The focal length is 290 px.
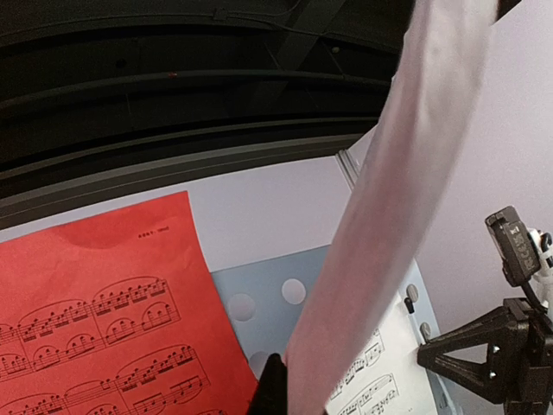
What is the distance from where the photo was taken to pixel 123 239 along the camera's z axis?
15.5 centimetres

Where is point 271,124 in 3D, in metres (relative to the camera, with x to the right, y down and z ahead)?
(-0.119, -0.899, 2.737)

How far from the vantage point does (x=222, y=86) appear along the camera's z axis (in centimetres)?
280.1

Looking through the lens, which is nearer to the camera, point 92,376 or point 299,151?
point 92,376

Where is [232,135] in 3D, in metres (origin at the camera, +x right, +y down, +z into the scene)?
(-0.490, -0.779, 2.691)

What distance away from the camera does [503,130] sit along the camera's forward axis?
0.446 m

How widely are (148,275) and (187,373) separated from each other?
2.58 inches

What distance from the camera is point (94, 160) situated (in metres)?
2.011

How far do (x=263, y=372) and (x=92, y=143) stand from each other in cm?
257.7

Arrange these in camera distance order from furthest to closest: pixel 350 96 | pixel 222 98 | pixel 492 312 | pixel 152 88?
pixel 350 96
pixel 222 98
pixel 152 88
pixel 492 312

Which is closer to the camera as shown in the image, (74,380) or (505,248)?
(74,380)

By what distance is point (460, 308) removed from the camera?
2.000 ft

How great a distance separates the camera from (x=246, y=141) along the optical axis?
2784 millimetres

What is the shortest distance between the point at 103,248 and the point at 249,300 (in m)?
0.102

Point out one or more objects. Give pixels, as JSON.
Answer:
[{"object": "white sheet", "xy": [389, 207]}]

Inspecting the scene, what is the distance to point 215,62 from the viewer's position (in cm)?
240.2

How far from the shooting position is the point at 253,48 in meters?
2.323

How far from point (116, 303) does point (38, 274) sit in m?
0.051
